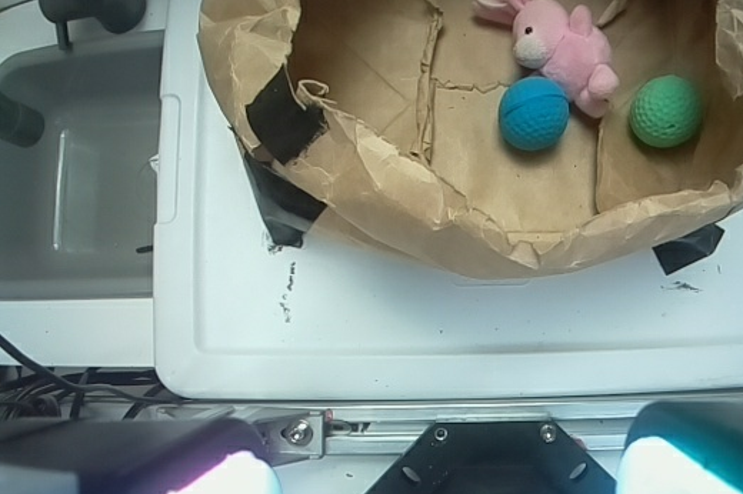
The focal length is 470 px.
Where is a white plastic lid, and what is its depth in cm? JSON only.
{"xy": [485, 330], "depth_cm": 27.9}
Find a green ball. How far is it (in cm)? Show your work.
Location: (665, 112)
Opposite edges: (630, 112), (702, 112)
Size in the image = 702 - 630 = 72 px
Physical size ≈ 3.8 cm
Depth = focal length * physical size / size in the image = 470 * 3.8 / 72 = 24.8 cm
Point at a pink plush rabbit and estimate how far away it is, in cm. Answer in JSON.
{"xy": [559, 43], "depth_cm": 26.1}
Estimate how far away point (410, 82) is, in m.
0.287
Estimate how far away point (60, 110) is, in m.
0.337
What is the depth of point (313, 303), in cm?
28.3
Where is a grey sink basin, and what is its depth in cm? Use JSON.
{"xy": [70, 173], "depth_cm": 34.2}
